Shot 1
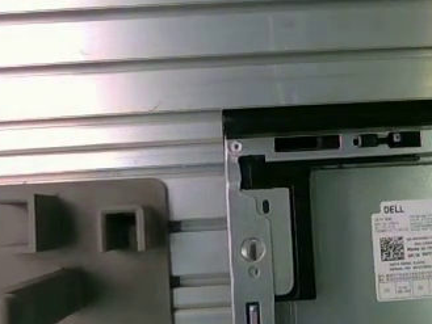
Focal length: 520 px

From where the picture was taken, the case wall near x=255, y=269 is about 204 millimetres away.
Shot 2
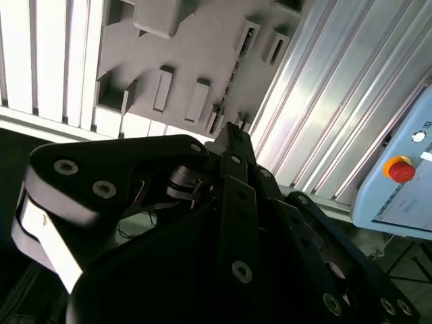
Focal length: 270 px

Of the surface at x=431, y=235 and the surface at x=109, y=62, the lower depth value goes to the surface at x=109, y=62.
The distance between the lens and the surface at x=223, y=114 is 339 millimetres.
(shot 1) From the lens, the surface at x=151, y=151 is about 382 millimetres away.
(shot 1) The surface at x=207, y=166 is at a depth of 380 millimetres.
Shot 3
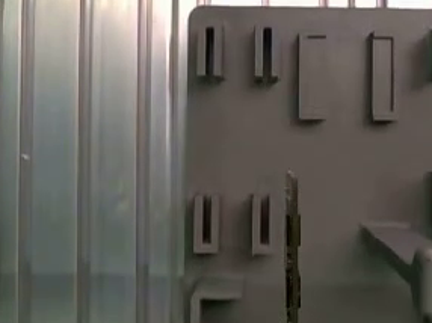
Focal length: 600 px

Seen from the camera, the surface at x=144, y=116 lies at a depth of 403 millimetres.
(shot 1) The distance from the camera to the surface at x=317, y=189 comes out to 219 millimetres.
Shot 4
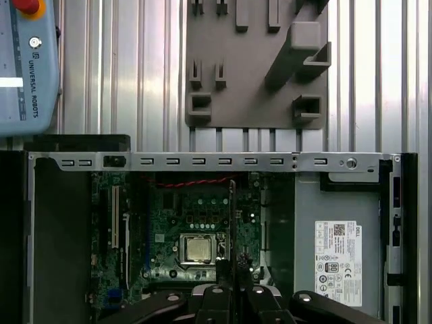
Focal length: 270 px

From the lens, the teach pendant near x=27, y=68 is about 364 millimetres away.
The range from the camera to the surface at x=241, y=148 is 397 millimetres.
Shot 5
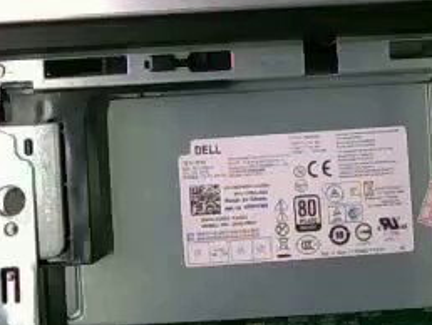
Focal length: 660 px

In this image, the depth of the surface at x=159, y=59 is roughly 214 millimetres.
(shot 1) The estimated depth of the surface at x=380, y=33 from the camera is 386 millimetres.
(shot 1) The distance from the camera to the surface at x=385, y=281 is 214 millimetres.
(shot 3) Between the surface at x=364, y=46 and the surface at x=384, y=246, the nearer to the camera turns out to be the surface at x=384, y=246.
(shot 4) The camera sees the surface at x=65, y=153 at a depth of 226 millimetres.
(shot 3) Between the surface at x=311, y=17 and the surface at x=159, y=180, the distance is 148 millimetres.
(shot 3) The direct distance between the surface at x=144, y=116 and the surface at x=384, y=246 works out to 177 millimetres.
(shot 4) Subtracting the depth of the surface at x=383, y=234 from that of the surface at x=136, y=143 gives 162 millimetres.
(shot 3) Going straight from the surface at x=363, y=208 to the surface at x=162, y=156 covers 137 millimetres.
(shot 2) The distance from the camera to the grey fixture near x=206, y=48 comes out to 317 millimetres.
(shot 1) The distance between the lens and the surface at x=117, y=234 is 352 millimetres.
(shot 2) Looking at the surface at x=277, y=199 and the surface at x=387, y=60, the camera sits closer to the surface at x=277, y=199.
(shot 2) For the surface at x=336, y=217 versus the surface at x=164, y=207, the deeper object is the surface at x=336, y=217.
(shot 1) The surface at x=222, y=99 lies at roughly 384 millimetres from the camera.
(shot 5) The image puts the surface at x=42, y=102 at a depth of 220 millimetres.
